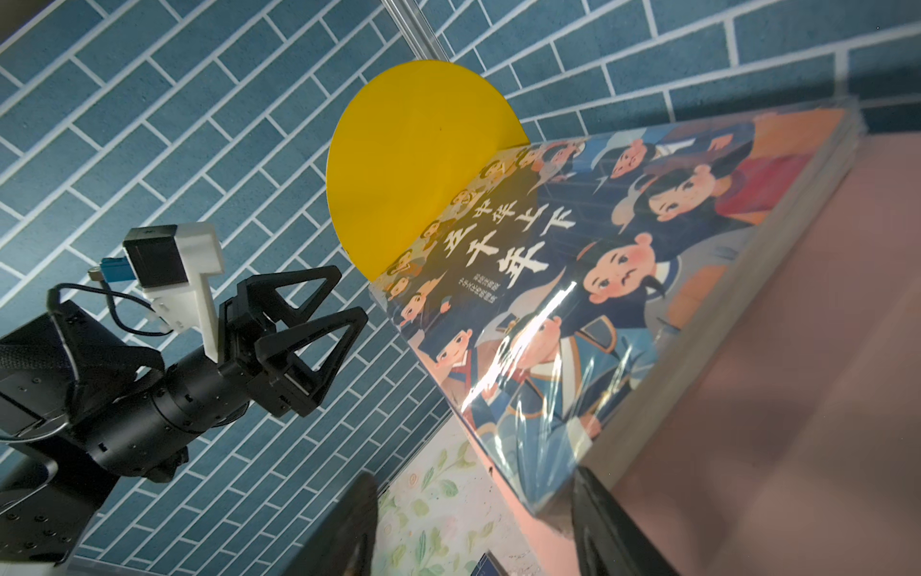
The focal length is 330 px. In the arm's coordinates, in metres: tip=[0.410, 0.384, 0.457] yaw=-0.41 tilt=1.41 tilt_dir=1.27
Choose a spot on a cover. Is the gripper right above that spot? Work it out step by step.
Cover: at (542, 294)
Where the gripper would land: (498, 512)
Offset right in the picture: about 0.034 m
Offset up in the picture: about 0.080 m
Picture right, in the arm's axes = (cos(yaw), sin(yaw)) = (cos(-0.41), sin(-0.41)) = (0.917, -0.399)
Picture up, in the arm's axes = (-sin(yaw), cos(yaw)) = (0.399, 0.917)
Move = offset right * picture right + offset up * picture up = 0.034 * (0.917, -0.399) + 0.080 * (0.399, 0.917) = (0.063, 0.060) m
New position = tip + move = (0.410, 0.384) + (0.063, 0.060) = (0.473, 0.444) m
Distance to move = sqrt(0.063^2 + 0.060^2) = 0.087 m
Lined up (within 0.02 m)? 0.087 >= 0.02, so no
